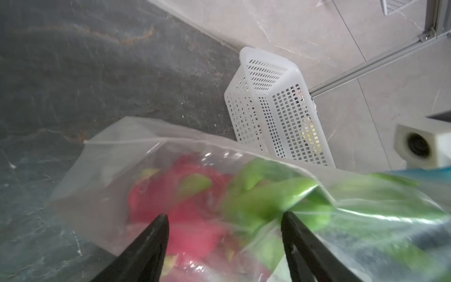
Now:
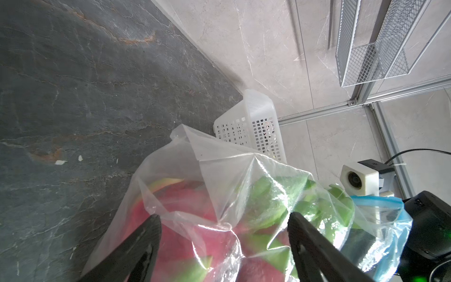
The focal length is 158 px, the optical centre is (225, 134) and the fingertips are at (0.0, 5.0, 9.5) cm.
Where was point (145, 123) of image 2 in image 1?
[152, 107]
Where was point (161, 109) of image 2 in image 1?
[166, 93]
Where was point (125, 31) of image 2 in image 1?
[125, 33]
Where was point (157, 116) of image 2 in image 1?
[163, 99]
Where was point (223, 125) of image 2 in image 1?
[234, 101]
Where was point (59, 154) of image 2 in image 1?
[85, 135]
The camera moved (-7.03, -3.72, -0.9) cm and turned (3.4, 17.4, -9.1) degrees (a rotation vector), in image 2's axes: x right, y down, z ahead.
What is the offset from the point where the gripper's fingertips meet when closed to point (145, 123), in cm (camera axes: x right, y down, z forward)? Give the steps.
Match in image 1: (152, 107)
Lens distortion: small
Without the rotation = (152, 107) rotated by (-3.4, -17.4, 9.1) degrees = (90, 94)
Shift in x = 90 − 145 = -55 px
Pixels from centre = 90 − 225 = -135 px
Depth = (focal length × move right − pixels from centre × move ahead) / shift = (158 × (-7.03) − (-135) × (-0.9)) / (-55) = (-1110.74 − 121.5) / (-55) = -1232.24 / (-55) = 22.4 cm
Right of the camera ≈ -11.3 cm
Down from the camera ≈ -1.4 cm
From the fingertips = (right, down, depth) − fingertips = (-11.3, -1.4, 22.4) − (0.0, 5.0, 9.5) = (-11.3, -6.4, 12.9) cm
Would the fingertips close on that exact spot? no
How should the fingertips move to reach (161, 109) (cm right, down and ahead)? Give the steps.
Match in image 1: (166, 93)
Lens distortion: small
Without the rotation = (166, 93) rotated by (-3.4, -17.4, 9.1) degrees = (112, 82)
Shift in x = 112 − 161 = -49 px
Pixels from centre = 112 − 225 = -113 px
Depth = (focal length × move right − pixels from centre × move ahead) / shift = (158 × (-7.03) − (-113) × (-0.9)) / (-49) = (-1110.74 − 101.7) / (-49) = -1212.44 / (-49) = 24.7 cm
Right of the camera ≈ -10.0 cm
Down from the camera ≈ -3.7 cm
From the fingertips = (right, down, depth) − fingertips = (-10.0, -3.7, 24.7) − (0.0, 5.0, 9.5) = (-10.0, -8.7, 15.2) cm
Would the fingertips close on that exact spot? no
